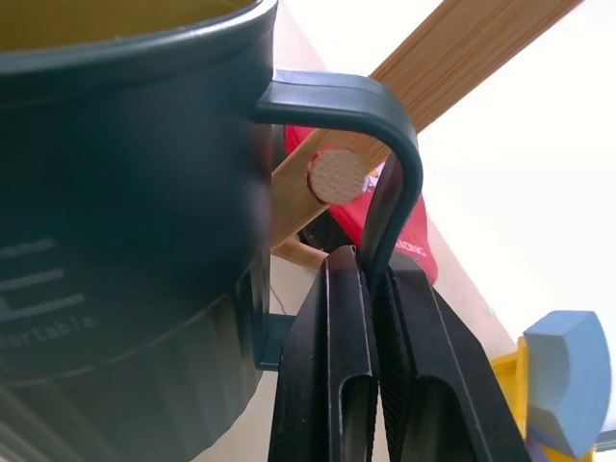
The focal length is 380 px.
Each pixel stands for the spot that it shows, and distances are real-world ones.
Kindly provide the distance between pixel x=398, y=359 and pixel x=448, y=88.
8.7 centimetres
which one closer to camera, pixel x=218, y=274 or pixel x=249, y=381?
Pixel x=218, y=274
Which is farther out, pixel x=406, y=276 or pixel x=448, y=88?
Pixel x=448, y=88
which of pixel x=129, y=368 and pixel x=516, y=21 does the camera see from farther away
Pixel x=516, y=21
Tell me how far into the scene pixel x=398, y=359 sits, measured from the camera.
6.3 centimetres
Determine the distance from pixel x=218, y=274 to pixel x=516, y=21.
10.3 centimetres
